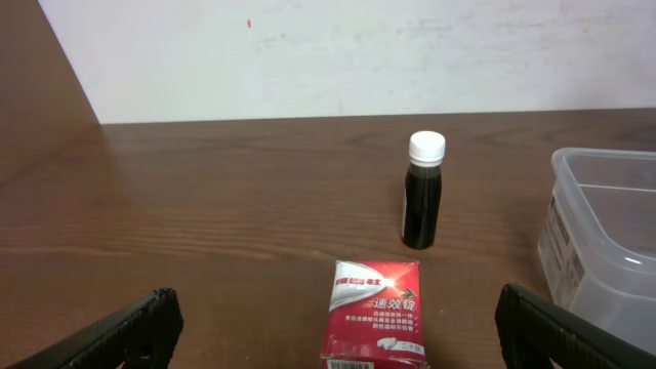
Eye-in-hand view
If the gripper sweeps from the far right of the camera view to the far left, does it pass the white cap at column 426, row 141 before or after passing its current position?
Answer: before
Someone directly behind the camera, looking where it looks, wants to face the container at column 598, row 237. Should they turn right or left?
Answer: right
